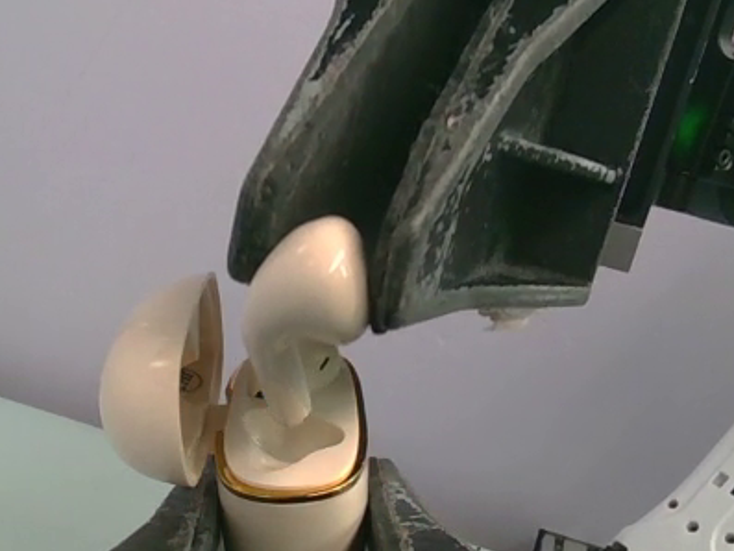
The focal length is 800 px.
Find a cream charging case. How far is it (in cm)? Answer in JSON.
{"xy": [291, 470], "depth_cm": 11.2}
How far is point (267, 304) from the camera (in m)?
0.097
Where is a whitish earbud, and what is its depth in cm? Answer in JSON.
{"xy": [307, 317], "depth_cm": 9.4}
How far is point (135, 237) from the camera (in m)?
0.807
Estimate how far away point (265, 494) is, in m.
0.110
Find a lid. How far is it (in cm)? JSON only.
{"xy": [161, 413], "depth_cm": 10.8}
